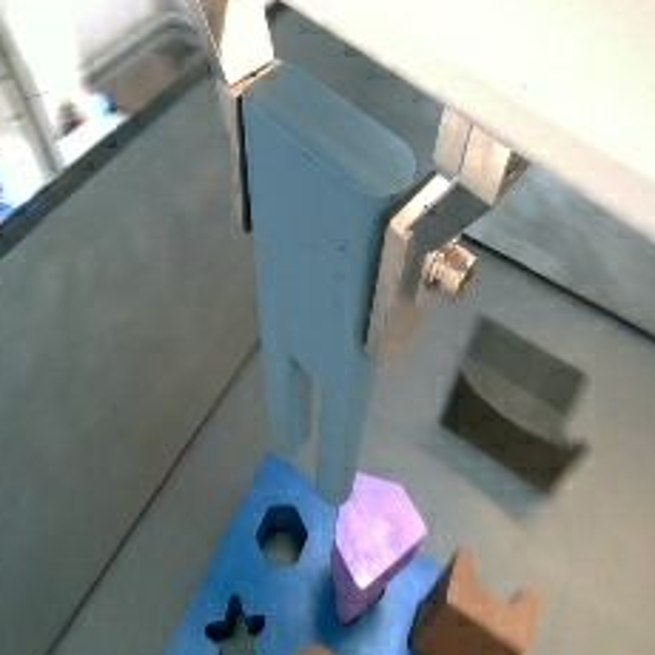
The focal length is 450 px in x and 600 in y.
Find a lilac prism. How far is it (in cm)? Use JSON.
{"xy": [380, 531], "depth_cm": 27.2}
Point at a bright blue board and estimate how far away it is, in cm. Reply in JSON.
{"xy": [294, 602], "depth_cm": 34.9}
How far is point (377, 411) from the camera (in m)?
0.489
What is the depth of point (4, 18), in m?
0.453
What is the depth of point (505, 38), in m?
0.070
